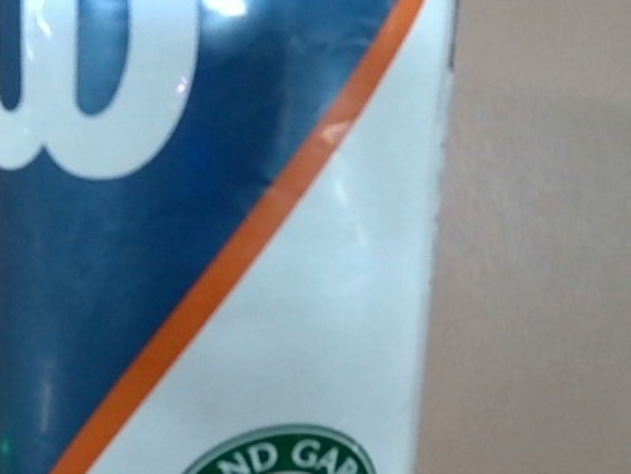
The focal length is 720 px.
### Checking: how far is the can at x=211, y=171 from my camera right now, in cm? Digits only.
7.8

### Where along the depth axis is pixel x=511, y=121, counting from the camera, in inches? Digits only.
10.6

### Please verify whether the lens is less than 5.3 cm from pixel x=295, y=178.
no

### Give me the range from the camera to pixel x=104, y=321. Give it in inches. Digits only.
3.2

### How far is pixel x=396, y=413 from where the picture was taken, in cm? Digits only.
9.6

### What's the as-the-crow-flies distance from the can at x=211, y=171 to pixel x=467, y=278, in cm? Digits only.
20.9

